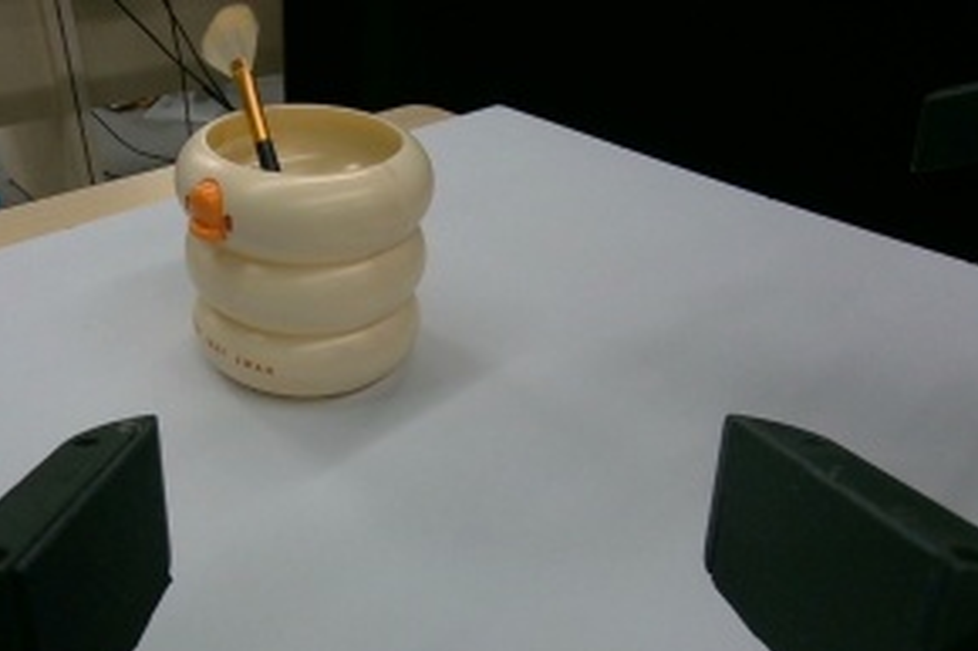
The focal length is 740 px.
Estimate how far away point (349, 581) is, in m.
0.24
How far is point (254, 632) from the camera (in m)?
0.22
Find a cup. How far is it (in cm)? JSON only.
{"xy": [305, 231], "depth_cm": 26.2}
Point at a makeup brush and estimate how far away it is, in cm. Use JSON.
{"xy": [231, 38], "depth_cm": 30.0}
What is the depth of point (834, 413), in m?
0.33
